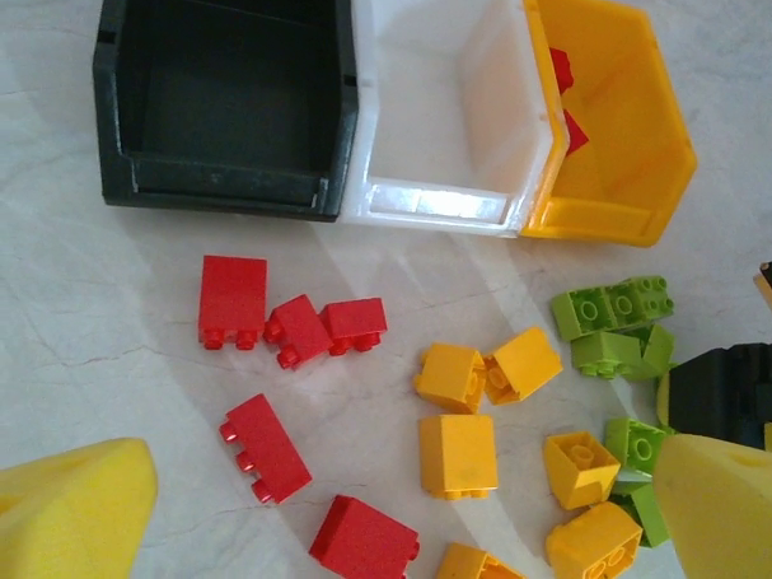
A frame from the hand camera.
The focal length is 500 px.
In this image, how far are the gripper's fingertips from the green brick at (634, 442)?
About 0.278 meters

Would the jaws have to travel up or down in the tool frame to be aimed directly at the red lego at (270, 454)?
Down

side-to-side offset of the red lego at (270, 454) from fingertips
Left by 0.060 meters

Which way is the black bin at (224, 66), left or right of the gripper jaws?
Left

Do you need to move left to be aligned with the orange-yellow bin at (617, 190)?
No

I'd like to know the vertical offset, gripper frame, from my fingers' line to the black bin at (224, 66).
Up by 0.052 meters

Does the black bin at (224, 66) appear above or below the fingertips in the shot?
Above

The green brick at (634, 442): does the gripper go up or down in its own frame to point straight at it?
Down

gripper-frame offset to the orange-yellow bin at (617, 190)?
Right by 0.174 meters; down by 0.041 meters; forward by 0.319 meters

